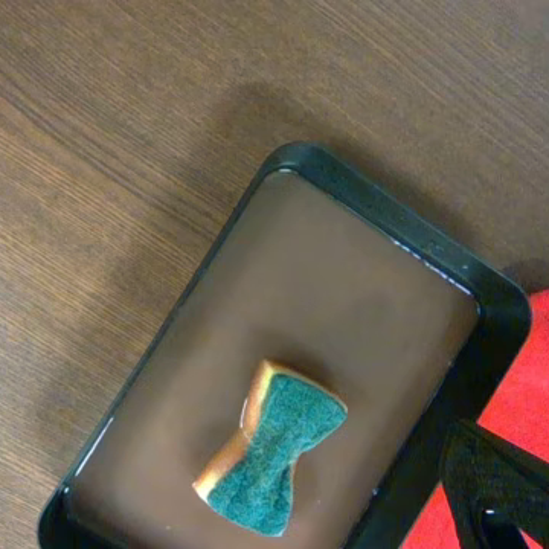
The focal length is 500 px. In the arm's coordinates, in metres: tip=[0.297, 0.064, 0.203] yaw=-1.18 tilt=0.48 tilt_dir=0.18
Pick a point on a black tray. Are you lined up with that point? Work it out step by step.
Black tray: pixel (484, 359)
Where the gripper would land: (166, 333)
Error right in the picture ≈ 0.202 m
Error up in the picture ≈ -0.015 m
Picture right, in the arm's axes = (cos(yaw), sin(yaw)) = (cos(-1.18), sin(-1.18)) = (0.381, -0.925)
Picture up, in the arm's axes = (-sin(yaw), cos(yaw)) = (0.925, 0.381)
Move = error right × picture right + error up × picture up = 0.202 × (0.381, -0.925) + (-0.015) × (0.925, 0.381) = (0.063, -0.193) m
New position = tip + move = (0.297, 0.064) + (0.063, -0.193) = (0.360, -0.129) m
Length of the move = √(0.063² + (-0.193)²) = 0.203 m
Lined up (within 0.02 m)? 0.203 ≥ 0.02, so no
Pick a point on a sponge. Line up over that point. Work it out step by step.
Sponge: pixel (295, 412)
Where the gripper would land: (166, 333)
Error right in the picture ≈ 0.073 m
Error up in the picture ≈ -0.042 m
Picture right, in the arm's axes = (cos(yaw), sin(yaw)) = (cos(-1.18), sin(-1.18)) = (0.381, -0.925)
Picture up, in the arm's axes = (-sin(yaw), cos(yaw)) = (0.925, 0.381)
Move = error right × picture right + error up × picture up = 0.073 × (0.381, -0.925) + (-0.042) × (0.925, 0.381) = (-0.011, -0.084) m
New position = tip + move = (0.297, 0.064) + (-0.011, -0.084) = (0.286, -0.020) m
Length of the move = √((-0.011)² + (-0.084)²) = 0.085 m
Lined up before moving (within 0.02 m)? 0.085 ≥ 0.02, so no
